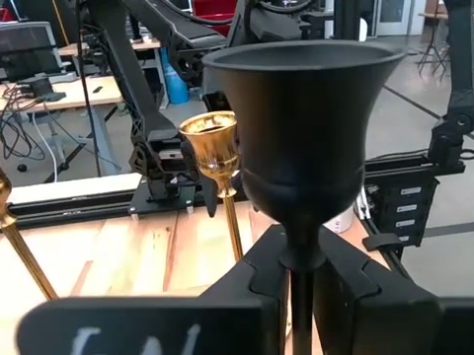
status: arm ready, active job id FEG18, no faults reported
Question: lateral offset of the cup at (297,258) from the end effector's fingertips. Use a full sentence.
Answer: Relative to the jaws, the side-to-side position of the cup at (297,258) is 0.3 cm to the left.

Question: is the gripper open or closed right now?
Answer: it's closed around the stem of the black goblet.

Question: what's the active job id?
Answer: FEG18

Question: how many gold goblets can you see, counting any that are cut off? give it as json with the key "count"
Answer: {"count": 2}

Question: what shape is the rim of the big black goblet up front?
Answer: round, like a circle

